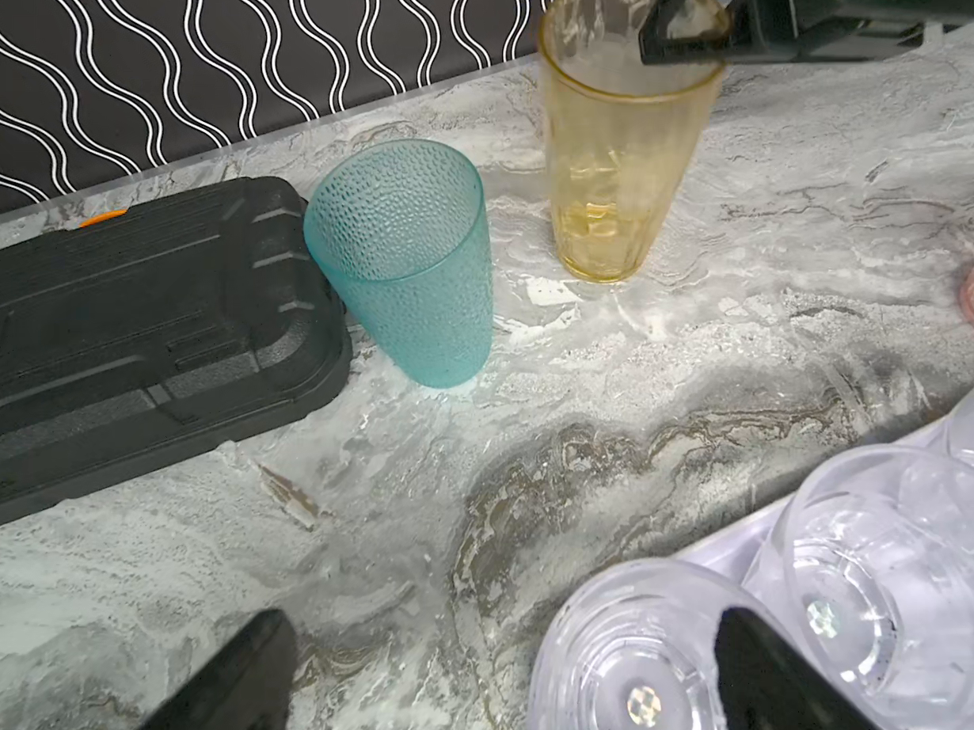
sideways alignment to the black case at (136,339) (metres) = left by 0.188
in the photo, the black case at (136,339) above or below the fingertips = above
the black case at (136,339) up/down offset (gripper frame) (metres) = down by 0.034
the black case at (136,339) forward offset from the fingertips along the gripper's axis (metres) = 0.178
